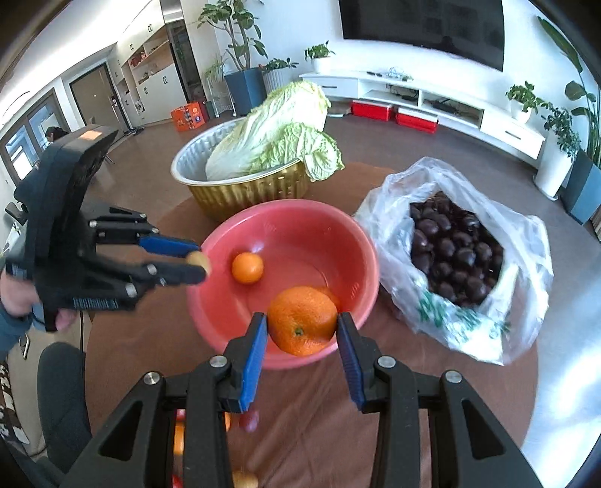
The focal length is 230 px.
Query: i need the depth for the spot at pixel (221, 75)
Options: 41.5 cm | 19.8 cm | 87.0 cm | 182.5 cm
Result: 182.5 cm
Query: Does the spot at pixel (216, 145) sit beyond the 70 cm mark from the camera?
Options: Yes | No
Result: No
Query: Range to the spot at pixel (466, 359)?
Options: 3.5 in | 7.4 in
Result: 7.4 in
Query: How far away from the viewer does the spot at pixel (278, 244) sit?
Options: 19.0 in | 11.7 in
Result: 11.7 in
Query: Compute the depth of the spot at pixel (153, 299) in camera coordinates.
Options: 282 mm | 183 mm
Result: 282 mm
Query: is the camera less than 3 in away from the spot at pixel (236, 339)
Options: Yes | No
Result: No
